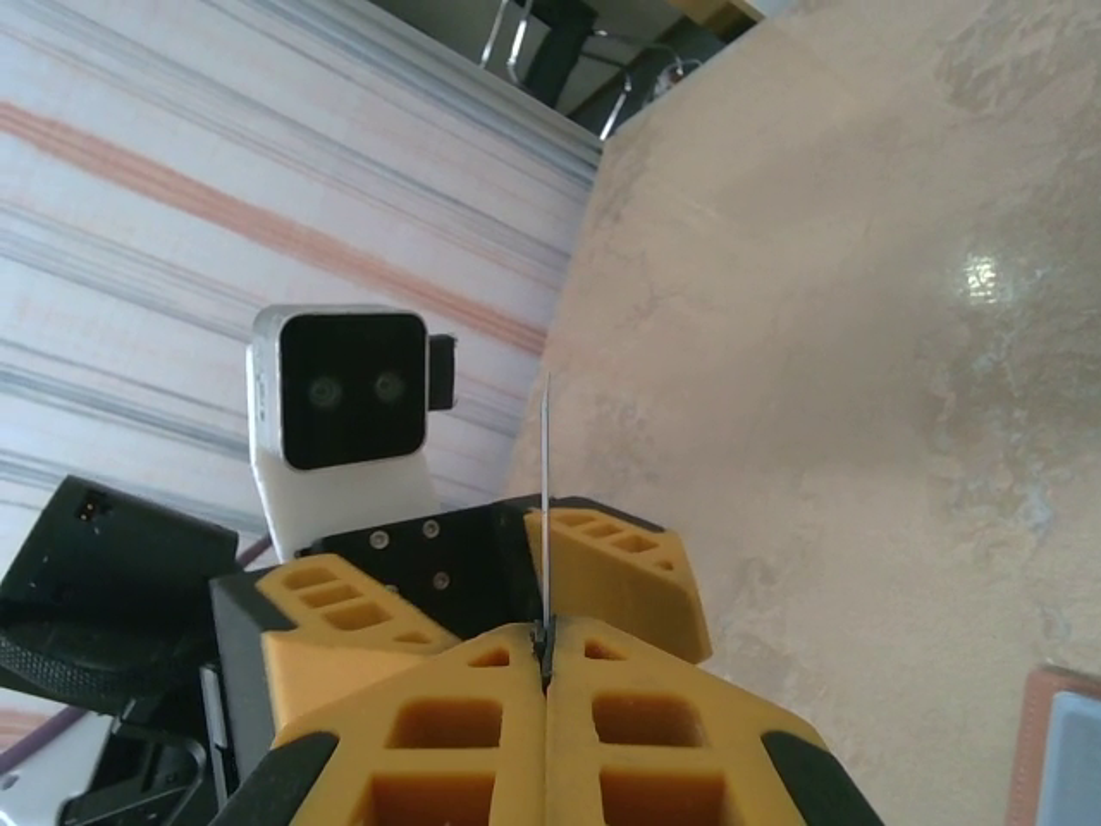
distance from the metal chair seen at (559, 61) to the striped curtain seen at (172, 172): 88.4 inches
